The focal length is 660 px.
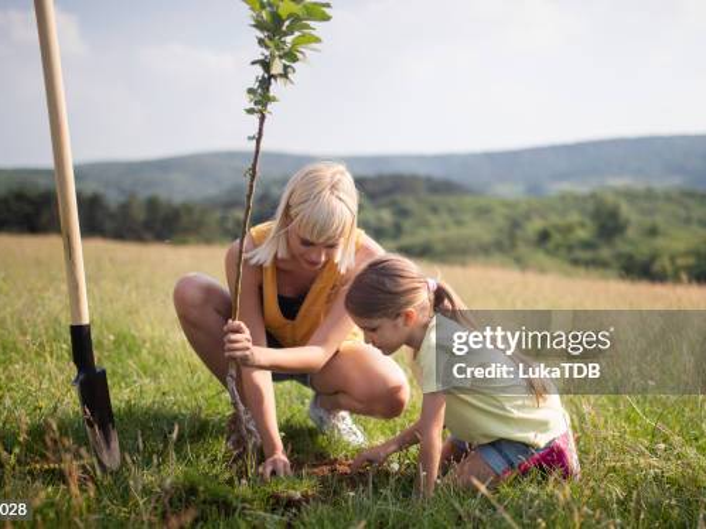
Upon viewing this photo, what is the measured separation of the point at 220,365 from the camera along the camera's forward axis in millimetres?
3343

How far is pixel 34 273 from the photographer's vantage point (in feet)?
26.2

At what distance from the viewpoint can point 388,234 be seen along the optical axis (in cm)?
5542

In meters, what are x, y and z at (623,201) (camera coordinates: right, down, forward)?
(21.47, -5.00, 51.90)

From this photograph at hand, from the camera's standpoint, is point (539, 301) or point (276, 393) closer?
point (276, 393)

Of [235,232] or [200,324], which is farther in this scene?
[235,232]

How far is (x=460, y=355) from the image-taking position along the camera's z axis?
260 cm

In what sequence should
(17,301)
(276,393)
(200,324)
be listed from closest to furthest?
(200,324) → (276,393) → (17,301)

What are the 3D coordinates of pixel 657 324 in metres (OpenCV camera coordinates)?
(2.47, 0.49, 5.31)

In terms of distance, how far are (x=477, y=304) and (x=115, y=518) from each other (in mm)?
5877

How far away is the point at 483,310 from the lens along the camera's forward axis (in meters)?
7.21

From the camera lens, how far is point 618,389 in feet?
13.1

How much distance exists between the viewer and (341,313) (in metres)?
2.98

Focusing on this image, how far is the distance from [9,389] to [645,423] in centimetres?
335

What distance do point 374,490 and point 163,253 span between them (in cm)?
1106

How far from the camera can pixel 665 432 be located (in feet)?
9.56

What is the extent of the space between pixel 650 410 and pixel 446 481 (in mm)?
1633

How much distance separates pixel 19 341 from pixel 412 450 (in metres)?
2.73

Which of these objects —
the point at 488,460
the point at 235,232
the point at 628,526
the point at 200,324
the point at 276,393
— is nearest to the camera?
the point at 628,526

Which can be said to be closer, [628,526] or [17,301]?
[628,526]

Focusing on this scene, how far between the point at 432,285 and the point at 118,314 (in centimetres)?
369

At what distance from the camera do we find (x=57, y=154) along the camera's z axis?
2534mm

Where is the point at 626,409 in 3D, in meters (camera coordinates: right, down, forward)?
(1.52, 0.81, 3.63)
